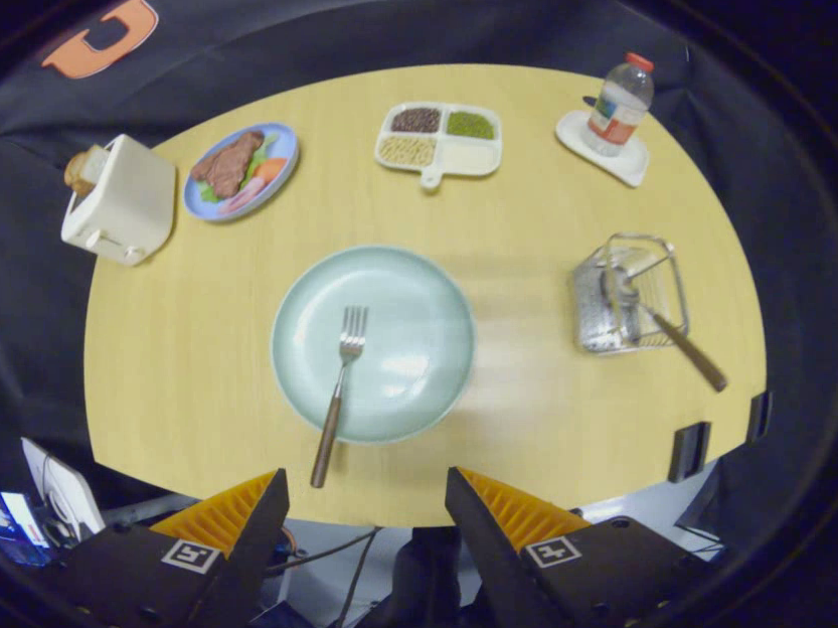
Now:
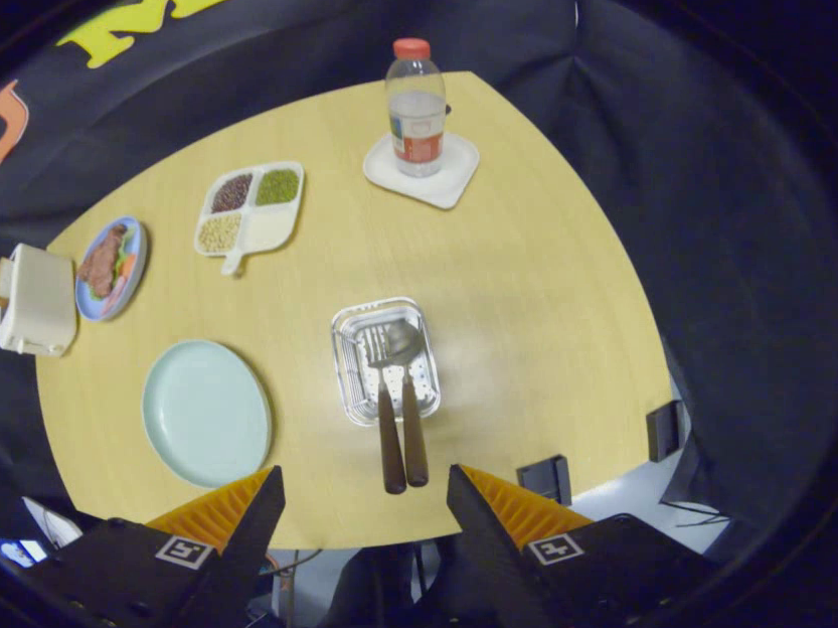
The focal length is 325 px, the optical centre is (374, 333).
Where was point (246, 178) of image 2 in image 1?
[432, 111]
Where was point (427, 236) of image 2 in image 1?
[618, 203]
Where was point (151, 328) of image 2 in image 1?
[294, 235]
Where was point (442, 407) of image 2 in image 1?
[635, 354]
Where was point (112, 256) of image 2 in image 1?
[245, 156]
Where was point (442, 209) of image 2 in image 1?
[628, 186]
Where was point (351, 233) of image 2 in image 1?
[555, 183]
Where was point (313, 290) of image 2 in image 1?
[522, 223]
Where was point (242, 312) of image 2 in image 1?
[437, 230]
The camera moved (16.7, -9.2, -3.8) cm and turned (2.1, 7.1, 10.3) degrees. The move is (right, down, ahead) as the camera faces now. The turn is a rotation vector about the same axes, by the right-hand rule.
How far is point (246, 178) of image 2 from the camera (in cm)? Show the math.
Match in image 1: (432, 111)
Lens distortion: too large to triangulate
Depth ≈ 40.8 cm
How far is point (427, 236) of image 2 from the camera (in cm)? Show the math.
Match in image 1: (618, 203)
Lens distortion: too large to triangulate
Depth ≈ 35.8 cm
